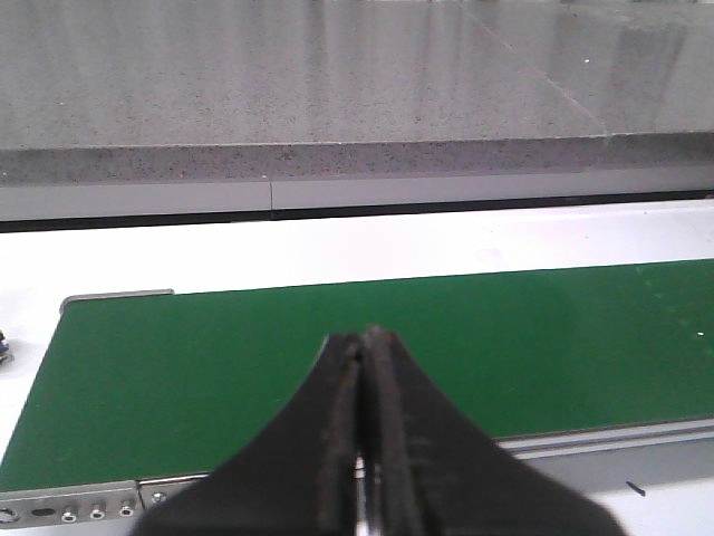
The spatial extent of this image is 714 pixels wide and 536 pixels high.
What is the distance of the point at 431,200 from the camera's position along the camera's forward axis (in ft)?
2.100

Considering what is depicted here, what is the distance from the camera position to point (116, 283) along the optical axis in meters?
0.524

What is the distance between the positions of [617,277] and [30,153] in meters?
0.547

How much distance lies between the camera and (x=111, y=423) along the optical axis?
0.323m

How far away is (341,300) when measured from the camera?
415 mm

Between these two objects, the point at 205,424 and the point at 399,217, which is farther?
the point at 399,217

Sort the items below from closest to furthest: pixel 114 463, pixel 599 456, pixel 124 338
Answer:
pixel 114 463 < pixel 599 456 < pixel 124 338

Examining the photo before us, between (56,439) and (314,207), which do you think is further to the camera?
(314,207)

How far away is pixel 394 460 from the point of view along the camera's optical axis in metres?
0.071

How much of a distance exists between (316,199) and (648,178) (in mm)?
395

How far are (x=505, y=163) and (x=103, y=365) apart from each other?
44.5cm

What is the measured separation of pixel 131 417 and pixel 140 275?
0.232 meters

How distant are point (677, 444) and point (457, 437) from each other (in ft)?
1.171

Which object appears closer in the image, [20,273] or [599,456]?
[599,456]

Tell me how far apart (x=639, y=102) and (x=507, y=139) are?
0.220m

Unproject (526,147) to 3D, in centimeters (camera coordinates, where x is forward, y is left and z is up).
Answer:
(59.8, -18.3, 10.4)

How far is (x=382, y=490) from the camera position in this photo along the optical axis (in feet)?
0.256

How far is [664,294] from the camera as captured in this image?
1.400ft

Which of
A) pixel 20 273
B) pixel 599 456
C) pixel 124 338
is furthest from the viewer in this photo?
pixel 20 273

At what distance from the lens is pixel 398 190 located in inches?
24.63

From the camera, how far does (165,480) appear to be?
29.7 cm

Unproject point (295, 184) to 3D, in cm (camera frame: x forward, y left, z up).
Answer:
(60.4, 6.9, 6.5)

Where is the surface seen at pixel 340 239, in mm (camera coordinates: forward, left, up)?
(592, 18, 4)
